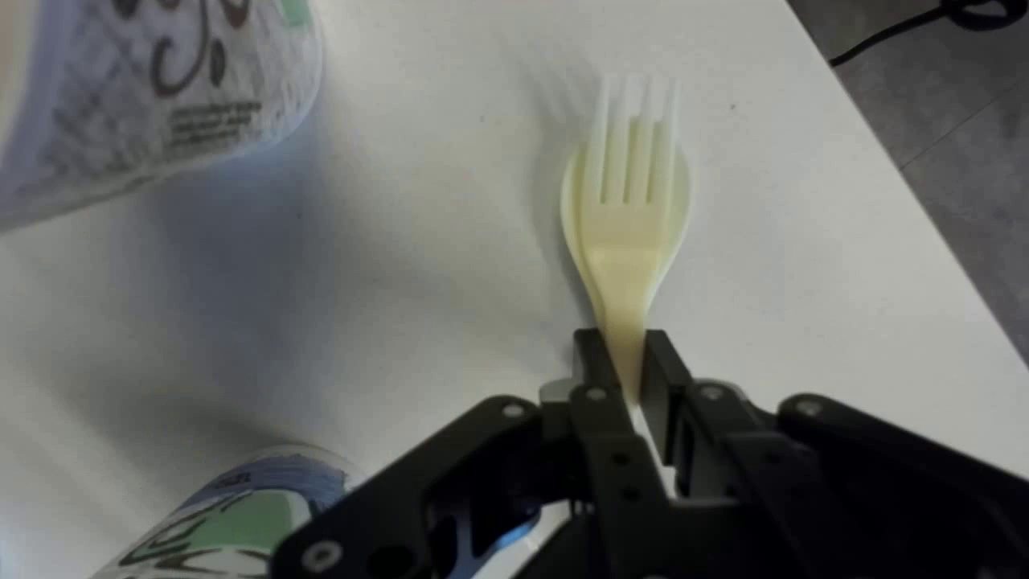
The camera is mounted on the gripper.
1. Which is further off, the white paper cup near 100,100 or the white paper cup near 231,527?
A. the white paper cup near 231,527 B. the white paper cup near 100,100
A
